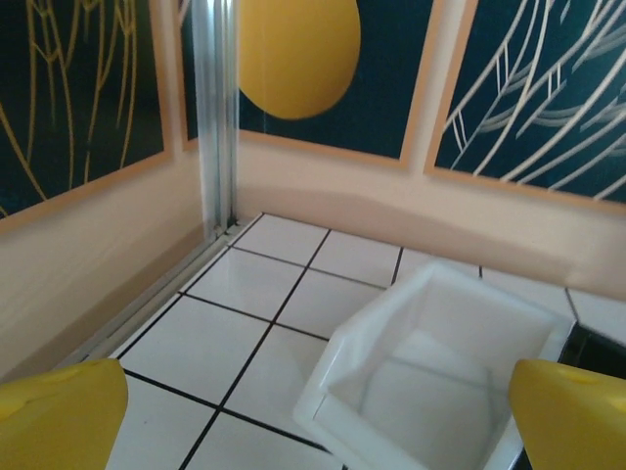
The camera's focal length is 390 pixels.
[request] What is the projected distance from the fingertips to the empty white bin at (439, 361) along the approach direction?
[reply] Approx. 192 millimeters.
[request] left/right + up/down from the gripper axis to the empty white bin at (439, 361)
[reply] Right 113 millimeters and down 182 millimeters.
